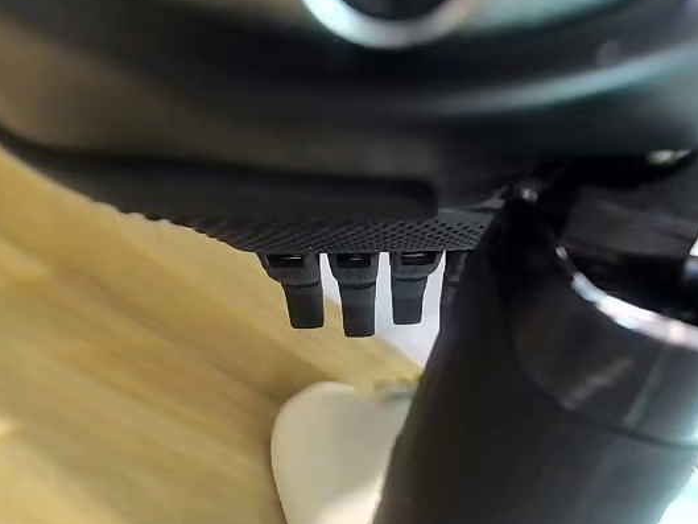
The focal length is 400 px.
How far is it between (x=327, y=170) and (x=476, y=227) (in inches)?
1.40

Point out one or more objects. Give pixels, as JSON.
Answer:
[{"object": "cream slipper", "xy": [329, 489]}]

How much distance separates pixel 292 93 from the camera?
0.165ft

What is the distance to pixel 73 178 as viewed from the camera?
0.206 ft

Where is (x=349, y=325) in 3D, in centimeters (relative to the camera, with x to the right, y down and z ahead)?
(0.0, 2.7, 16.6)

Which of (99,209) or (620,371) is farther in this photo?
(99,209)

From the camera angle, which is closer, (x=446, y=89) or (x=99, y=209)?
(x=446, y=89)

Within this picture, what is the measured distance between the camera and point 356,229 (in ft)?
0.278

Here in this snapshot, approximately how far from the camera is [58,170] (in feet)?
0.205

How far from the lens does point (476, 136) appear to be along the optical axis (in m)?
0.050

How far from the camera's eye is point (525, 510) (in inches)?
2.28

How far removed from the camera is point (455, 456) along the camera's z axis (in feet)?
0.208

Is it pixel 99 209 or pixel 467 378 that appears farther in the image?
pixel 99 209

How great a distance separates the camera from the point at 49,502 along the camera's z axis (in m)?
0.173

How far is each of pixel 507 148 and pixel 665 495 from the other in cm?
5.7

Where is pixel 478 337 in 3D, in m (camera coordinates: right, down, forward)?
(0.019, 0.011, 0.058)

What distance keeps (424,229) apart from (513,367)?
0.117ft
